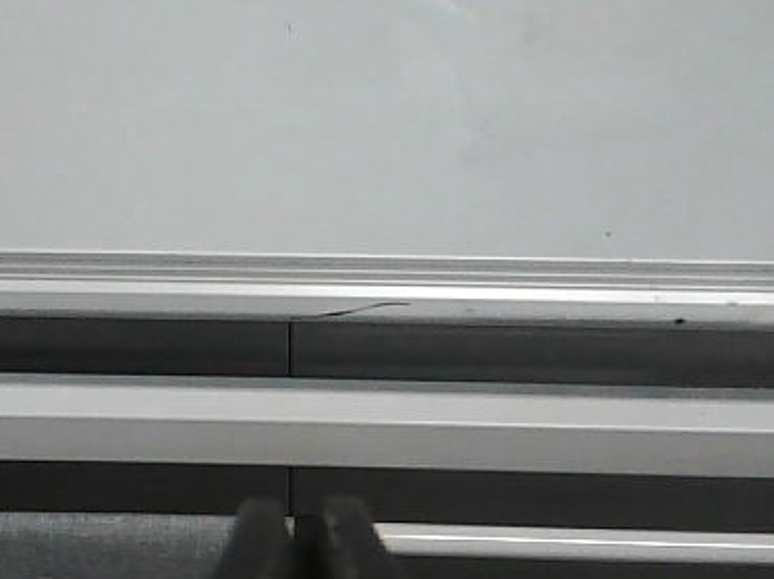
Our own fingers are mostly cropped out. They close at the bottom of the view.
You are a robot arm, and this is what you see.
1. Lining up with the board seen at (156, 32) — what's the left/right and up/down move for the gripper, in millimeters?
31 to the left / 43 up
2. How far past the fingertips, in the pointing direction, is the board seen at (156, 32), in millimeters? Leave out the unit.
145
